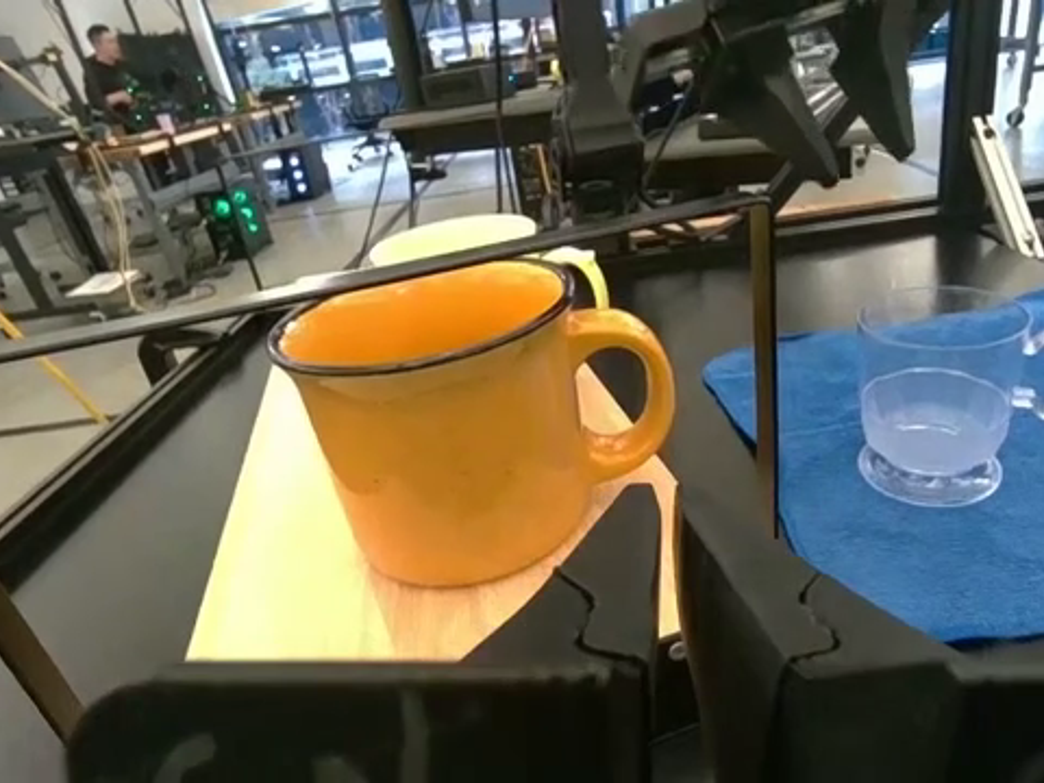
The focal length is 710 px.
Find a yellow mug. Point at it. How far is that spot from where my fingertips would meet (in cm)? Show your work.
Where the fingertips would meet: at (666, 521), depth ≈ 11.0 cm
Yellow mug: at (433, 359), depth ≈ 21.0 cm
Forward = object depth − fingertip depth = 21.0 − 11.0 = 10.0 cm
Right of the fingertips ≈ -6.0 cm
Down from the fingertips ≈ -3.1 cm
Total distance = √(forward² + right² + down²) = √(10.0² + (-6.0)² + (-3.1)²) = 12.1 cm
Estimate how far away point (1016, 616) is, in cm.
26.5
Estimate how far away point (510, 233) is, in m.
0.371
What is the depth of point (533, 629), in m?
0.063
